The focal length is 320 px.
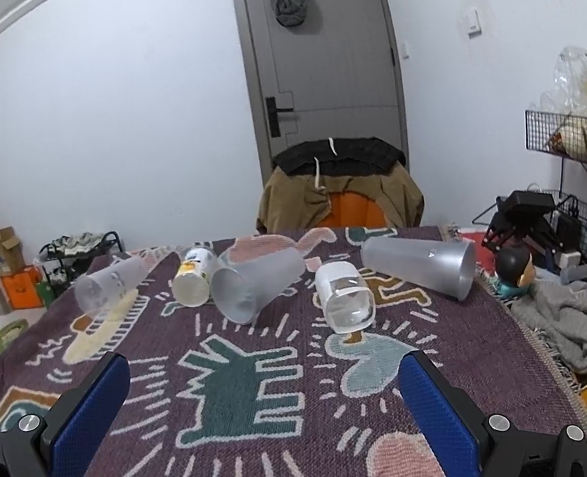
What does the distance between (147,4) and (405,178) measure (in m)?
1.76

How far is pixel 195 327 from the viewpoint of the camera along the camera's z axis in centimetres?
43.6

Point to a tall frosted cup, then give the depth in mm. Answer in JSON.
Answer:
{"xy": [419, 265], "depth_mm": 450}

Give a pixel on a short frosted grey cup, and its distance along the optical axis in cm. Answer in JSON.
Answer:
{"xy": [254, 283], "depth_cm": 42.6}

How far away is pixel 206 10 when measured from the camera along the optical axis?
1450 millimetres

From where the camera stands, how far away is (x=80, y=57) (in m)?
1.46

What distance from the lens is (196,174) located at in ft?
5.94

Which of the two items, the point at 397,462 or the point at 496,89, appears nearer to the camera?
the point at 397,462

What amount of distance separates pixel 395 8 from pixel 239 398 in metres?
1.94

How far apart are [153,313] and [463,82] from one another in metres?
1.28

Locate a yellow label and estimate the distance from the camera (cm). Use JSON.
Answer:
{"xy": [195, 276], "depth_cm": 47.2}

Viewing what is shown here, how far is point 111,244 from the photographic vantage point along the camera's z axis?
184.1 cm

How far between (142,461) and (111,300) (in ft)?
1.03

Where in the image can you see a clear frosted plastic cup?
(110, 287)

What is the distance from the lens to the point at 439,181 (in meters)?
1.44

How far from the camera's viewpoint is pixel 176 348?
394 mm

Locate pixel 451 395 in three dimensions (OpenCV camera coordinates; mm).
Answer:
(49, 45, 79)

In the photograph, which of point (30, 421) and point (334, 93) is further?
point (334, 93)

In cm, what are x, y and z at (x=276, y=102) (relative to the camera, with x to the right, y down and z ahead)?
(-8.2, -76.5, 167.9)

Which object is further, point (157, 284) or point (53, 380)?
point (157, 284)

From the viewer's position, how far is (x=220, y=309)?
0.45 m
